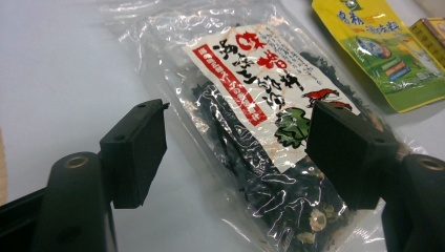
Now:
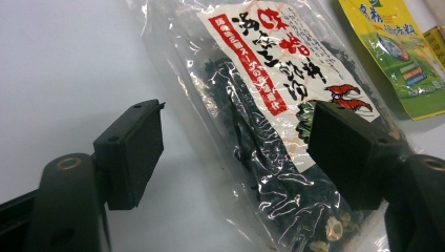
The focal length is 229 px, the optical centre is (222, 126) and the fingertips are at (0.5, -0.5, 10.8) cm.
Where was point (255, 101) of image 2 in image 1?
[237, 116]
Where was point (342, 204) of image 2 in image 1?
[324, 197]
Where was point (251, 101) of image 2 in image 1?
[233, 116]
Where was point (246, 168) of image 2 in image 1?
[233, 173]
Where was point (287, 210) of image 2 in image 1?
[272, 207]
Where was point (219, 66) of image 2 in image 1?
[204, 89]
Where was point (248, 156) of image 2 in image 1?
[233, 163]
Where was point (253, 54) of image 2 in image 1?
[233, 74]
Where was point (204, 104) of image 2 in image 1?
[193, 123]
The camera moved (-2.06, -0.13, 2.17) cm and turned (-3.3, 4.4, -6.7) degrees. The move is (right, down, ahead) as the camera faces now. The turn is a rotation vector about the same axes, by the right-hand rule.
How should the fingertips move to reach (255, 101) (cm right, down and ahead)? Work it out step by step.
Same point in image 1: (237, 116)
Lens distortion: small
With the camera's turn undone = (237, 116) rotated by (3.3, -4.4, 6.7) degrees = (221, 104)
Shift in x = 221 − 255 = -34 px
Pixels from centre = 221 − 222 = -1 px
Depth = (focal length × move right − pixels from centre × move ahead) ÷ shift = (229 × (-2.06) − (-1) × 2.17) ÷ (-34) = (-471.74 − (-2.17)) ÷ (-34) = -469.57 ÷ (-34) = 13.8 cm
Right of the camera = (x − centre x) × depth ÷ focal length = (255 − 222) × 13.8 ÷ 229 = 2.0 cm
Down from the camera = (y − centre y) × depth ÷ focal length = (101 − 126) × 13.8 ÷ 229 = -1.5 cm
Offset = (right, down, depth) − fingertips = (2.0, -1.5, 13.8) − (0.5, -0.5, 10.8) = (1.5, -1.0, 3.0) cm
Between the fingers? no
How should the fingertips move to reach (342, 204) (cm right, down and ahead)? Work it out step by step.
Same point in image 1: (324, 197)
Lens distortion: small
With the camera's turn undone = (324, 197) rotated by (3.3, -4.4, 6.7) degrees = (294, 191)
Shift in x = 294 − 342 = -48 px
Pixels from centre = 294 − 222 = 72 px
Depth = (focal length × move right − pixels from centre × move ahead) ÷ shift = (229 × (-2.06) − 72 × 2.17) ÷ (-48) = (-471.74 − 156.24) ÷ (-48) = -627.98 ÷ (-48) = 13.1 cm
Right of the camera = (x − centre x) × depth ÷ focal length = (342 − 222) × 13.1 ÷ 229 = 6.9 cm
Down from the camera = (y − centre y) × depth ÷ focal length = (204 − 126) × 13.1 ÷ 229 = 4.5 cm
Offset = (right, down, depth) − fingertips = (6.9, 4.5, 13.1) − (0.5, -0.5, 10.8) = (6.4, 5.0, 2.3) cm
Between the fingers? no
